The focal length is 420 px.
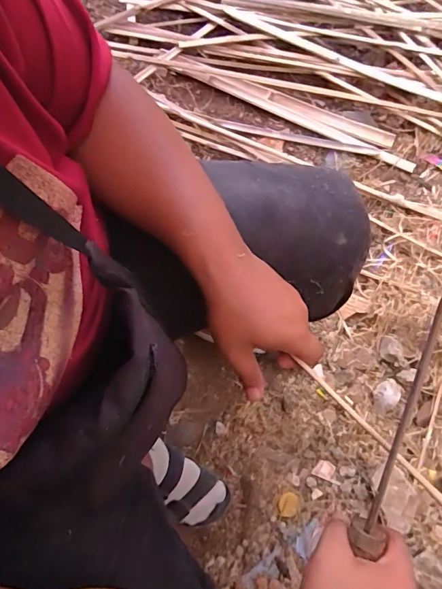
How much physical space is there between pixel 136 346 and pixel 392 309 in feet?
1.991

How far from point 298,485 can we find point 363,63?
3.078 feet

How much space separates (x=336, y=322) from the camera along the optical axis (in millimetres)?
821

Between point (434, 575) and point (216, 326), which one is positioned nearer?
point (216, 326)

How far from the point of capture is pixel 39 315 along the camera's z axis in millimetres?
329

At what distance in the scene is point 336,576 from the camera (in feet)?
1.058

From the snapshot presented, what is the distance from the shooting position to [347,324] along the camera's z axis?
32.12 inches

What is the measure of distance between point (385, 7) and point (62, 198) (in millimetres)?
1039

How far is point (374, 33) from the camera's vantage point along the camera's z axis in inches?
38.03

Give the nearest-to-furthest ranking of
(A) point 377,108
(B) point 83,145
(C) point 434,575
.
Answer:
(B) point 83,145 < (C) point 434,575 < (A) point 377,108

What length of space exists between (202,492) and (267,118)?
0.804 meters

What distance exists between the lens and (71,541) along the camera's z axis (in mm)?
360

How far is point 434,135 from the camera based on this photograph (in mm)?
934

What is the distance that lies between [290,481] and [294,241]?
51.8cm

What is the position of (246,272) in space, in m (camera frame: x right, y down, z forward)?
(0.022, -0.019, 0.364)

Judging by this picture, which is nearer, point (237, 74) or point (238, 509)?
point (238, 509)

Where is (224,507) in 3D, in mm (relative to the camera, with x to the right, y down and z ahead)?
(5, 371, 729)

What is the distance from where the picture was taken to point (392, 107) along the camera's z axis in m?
0.955

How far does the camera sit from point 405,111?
0.950 m

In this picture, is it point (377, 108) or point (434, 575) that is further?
point (377, 108)

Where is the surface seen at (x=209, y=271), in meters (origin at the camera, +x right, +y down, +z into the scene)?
(-0.010, -0.020, 0.358)

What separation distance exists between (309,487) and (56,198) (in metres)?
0.668

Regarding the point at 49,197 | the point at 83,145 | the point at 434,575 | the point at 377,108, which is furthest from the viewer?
the point at 377,108
